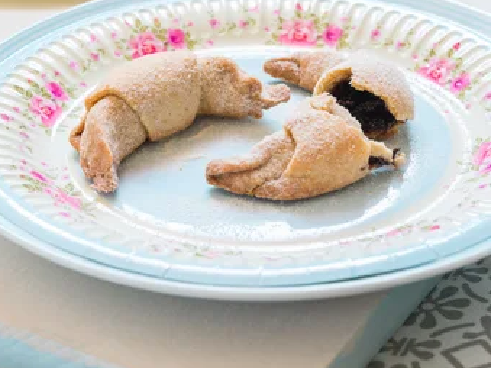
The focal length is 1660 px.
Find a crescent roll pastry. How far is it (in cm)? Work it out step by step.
Pixel: (160, 107)
Edges: (70, 139), (284, 87)
Span in pixels = √((284 - 70)² + (139 - 87)²) = 220 px
Real span ≈ 8.6 cm
Depth = focal length · real span / span in pixels = 1660 · 8.6 / 220 = 64.9 cm
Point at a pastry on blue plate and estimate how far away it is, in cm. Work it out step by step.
Pixel: (306, 157)
Edges: (207, 181), (399, 151)
Span in pixels = √((399 - 207)² + (181 - 151)²) = 194 px
Real span ≈ 7.1 cm
Depth = focal length · real span / span in pixels = 1660 · 7.1 / 194 = 60.8 cm
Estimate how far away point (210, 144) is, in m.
0.65
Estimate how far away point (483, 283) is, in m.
0.60
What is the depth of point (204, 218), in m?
0.60
